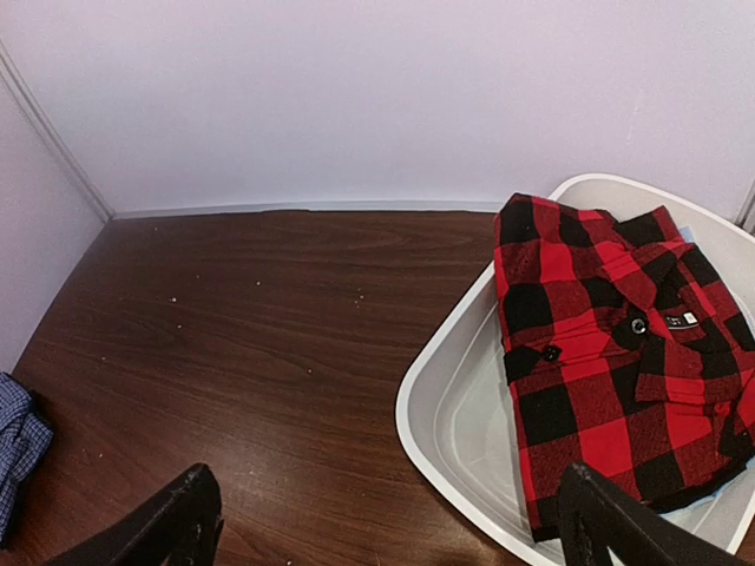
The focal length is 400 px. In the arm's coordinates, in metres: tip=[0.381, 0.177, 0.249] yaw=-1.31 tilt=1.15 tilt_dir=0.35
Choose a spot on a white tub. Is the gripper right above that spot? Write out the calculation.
White tub: pixel (439, 389)
Where the gripper would land: (453, 544)
Offset right in the image ~ 0.001 m
Offset up in the image ~ 0.122 m
Image right, in the arm's axes = (cos(yaw), sin(yaw)) = (cos(-1.31), sin(-1.31)) = (0.258, -0.966)
Image up, in the arm's axes = (-sin(yaw), cos(yaw)) = (0.966, 0.258)
Move = offset right * image right + offset up * image up = 0.001 * (0.258, -0.966) + 0.122 * (0.966, 0.258) = (0.118, 0.031) m
Target = tip + move = (0.381, 0.177) + (0.118, 0.031) = (0.499, 0.208) m
Distance to move = sqrt(0.118**2 + 0.031**2) = 0.122 m
Lined up (within 0.02 m)? 0.122 >= 0.02, so no
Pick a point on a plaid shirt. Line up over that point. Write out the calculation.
Plaid shirt: pixel (602, 354)
Where the gripper would land: (453, 544)
Offset right in the image ~ 0.128 m
Offset up in the image ~ 0.113 m
Image right, in the arm's axes = (cos(yaw), sin(yaw)) = (cos(-1.31), sin(-1.31)) = (0.258, -0.966)
Image up, in the arm's axes = (-sin(yaw), cos(yaw)) = (0.966, 0.258)
Move = offset right * image right + offset up * image up = 0.128 * (0.258, -0.966) + 0.113 * (0.966, 0.258) = (0.142, -0.094) m
Target = tip + move = (0.381, 0.177) + (0.142, -0.094) = (0.523, 0.083) m
Distance to move = sqrt(0.142**2 + (-0.094)**2) = 0.170 m
Already lined up (within 0.02 m)? 0.170 >= 0.02, so no
